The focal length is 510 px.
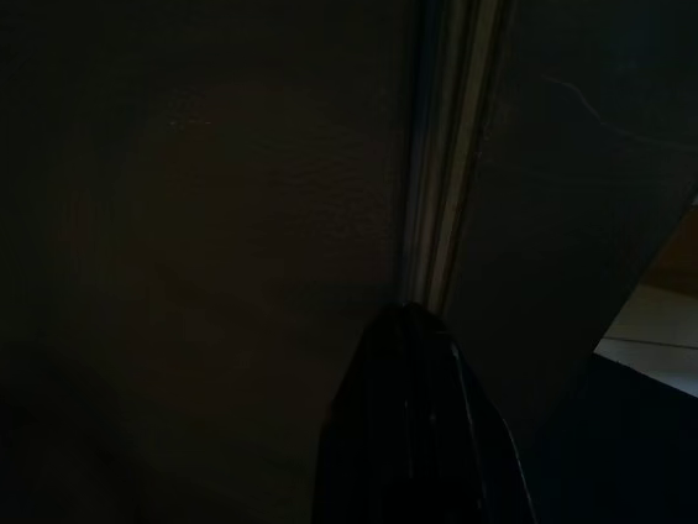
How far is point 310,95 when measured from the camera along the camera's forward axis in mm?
87

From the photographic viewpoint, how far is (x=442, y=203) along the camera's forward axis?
92mm

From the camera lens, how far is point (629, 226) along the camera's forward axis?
9.9 centimetres

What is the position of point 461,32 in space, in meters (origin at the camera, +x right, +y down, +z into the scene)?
(0.017, -0.034, 0.073)

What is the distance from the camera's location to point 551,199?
93 mm

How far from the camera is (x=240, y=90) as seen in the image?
91 millimetres

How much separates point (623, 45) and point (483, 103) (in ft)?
0.07

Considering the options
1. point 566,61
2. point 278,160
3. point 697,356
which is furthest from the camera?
point 697,356

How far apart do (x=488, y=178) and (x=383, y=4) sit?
3.4 cm

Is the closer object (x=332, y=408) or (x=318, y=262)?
(x=332, y=408)

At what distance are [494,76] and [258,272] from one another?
6.5 centimetres

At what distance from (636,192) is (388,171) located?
0.05 m

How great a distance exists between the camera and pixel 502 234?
9.7 cm

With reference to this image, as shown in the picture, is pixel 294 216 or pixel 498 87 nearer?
pixel 498 87

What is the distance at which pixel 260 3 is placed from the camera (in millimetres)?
79

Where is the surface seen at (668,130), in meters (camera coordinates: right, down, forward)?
(0.056, -0.023, 0.085)

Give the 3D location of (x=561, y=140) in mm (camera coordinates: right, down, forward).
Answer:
(37, -21, 85)

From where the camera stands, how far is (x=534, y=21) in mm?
71

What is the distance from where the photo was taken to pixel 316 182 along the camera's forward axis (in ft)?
0.32

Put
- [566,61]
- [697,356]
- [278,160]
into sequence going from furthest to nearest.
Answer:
[697,356] > [278,160] > [566,61]

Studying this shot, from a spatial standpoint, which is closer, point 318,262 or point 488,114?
point 488,114

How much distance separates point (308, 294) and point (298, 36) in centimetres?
5.5

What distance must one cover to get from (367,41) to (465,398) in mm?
57
